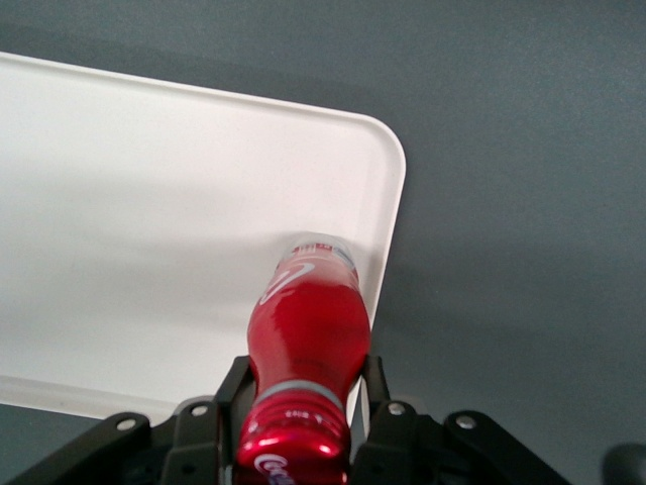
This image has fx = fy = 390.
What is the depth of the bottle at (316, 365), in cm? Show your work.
Actual size ≈ 4.0 cm
Endpoints: (250, 359), (361, 369)
Apparent size = √((361 − 250)² + (369 − 359)²) = 111 px
Distance from the camera = focal length × actual size ÷ apparent size = 390 × 4.0 ÷ 111 = 14.1 cm
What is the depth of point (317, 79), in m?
0.255
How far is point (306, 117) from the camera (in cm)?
26.0
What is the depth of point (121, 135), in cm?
26.4
